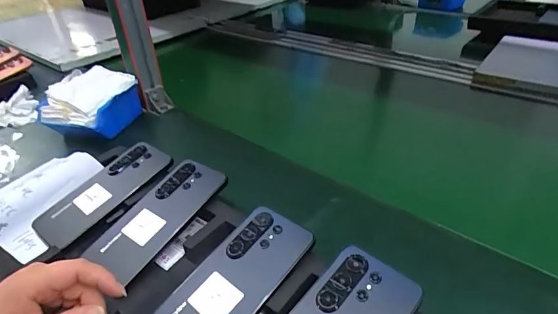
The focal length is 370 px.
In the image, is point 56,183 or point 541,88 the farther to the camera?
point 541,88

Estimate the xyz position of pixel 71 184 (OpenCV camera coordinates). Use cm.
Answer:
(-26.9, 3.6, 48.4)

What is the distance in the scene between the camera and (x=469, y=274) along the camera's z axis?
364 mm

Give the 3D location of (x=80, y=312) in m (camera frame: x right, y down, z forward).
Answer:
(-0.150, 0.117, 0.282)

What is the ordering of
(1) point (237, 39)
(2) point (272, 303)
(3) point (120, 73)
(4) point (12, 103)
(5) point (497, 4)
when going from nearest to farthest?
(2) point (272, 303), (3) point (120, 73), (4) point (12, 103), (5) point (497, 4), (1) point (237, 39)

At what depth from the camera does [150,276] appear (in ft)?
1.25

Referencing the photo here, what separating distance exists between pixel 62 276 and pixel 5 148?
18.69 inches

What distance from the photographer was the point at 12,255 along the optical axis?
0.42 meters

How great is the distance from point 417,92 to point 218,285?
0.69m

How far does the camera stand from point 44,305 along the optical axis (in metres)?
0.29

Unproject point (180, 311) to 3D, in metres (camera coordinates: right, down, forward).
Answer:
(-0.086, 0.136, 0.329)

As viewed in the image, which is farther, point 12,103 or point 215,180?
point 12,103

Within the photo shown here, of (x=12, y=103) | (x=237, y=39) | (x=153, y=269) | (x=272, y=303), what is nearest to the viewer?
(x=272, y=303)

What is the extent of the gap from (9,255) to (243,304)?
0.29 metres

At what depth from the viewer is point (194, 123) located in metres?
0.64

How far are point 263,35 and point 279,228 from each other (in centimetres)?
85.1

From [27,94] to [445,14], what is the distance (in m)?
1.18

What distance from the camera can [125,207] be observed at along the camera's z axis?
44.9 cm

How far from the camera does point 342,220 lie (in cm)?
44.4

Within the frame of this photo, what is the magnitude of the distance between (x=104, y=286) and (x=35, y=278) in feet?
0.16

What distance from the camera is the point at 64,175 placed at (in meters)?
0.50

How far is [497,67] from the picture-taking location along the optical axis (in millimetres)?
826
